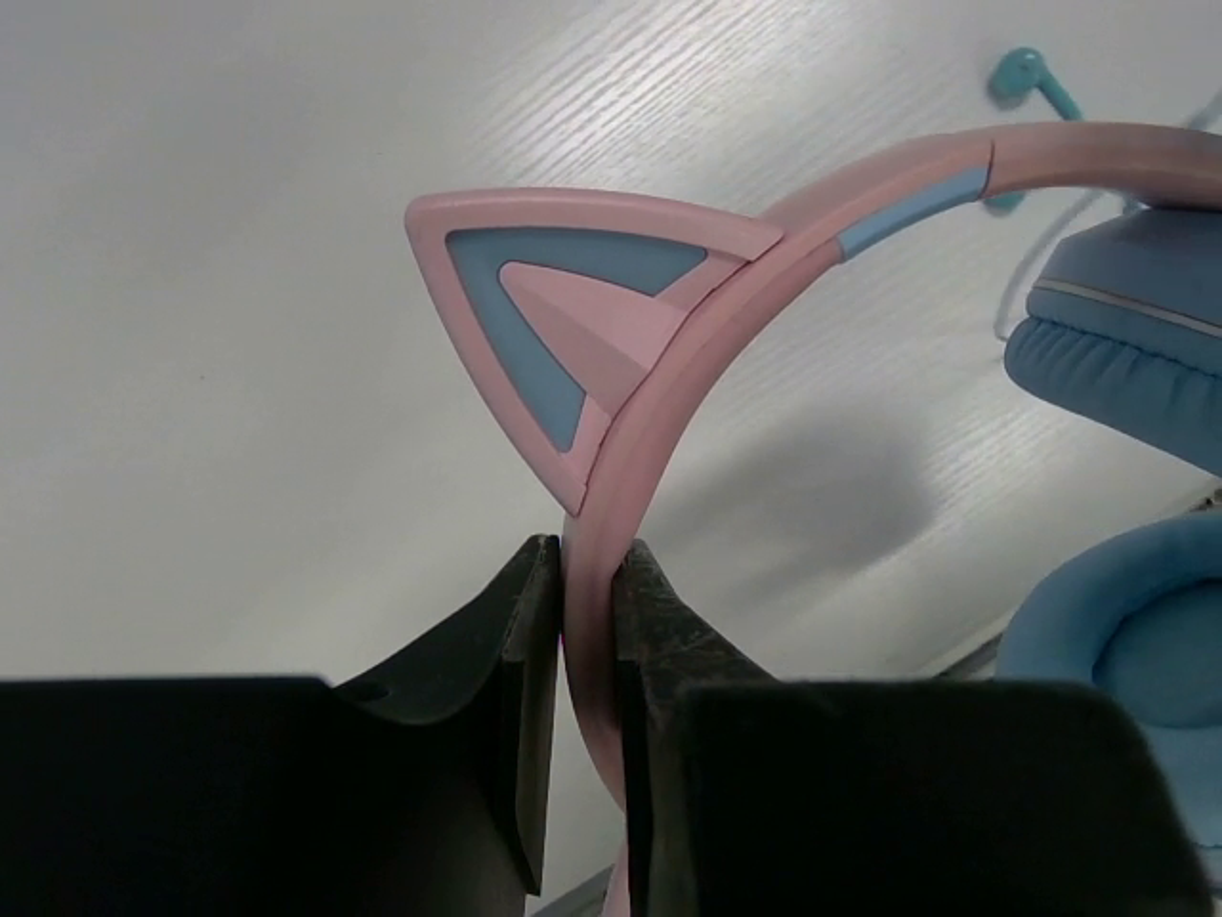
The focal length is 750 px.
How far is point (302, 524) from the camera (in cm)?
29.8
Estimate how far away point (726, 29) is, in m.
0.271
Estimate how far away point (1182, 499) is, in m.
0.291
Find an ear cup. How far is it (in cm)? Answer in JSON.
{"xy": [1117, 342], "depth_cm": 12.3}
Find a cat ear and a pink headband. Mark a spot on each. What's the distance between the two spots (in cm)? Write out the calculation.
Cat ear: at (562, 291), depth ≈ 10.5 cm
Pink headband: at (642, 354), depth ≈ 10.9 cm
Difference across the image ≈ 1.4 cm
Depth difference = 10.9 − 10.5 = 0.4 cm
Total distance = √(difference across the image² + depth difference²) = √(1.4² + 0.4²) = 1.5 cm
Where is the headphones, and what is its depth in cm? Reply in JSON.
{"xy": [596, 310], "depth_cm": 10.6}
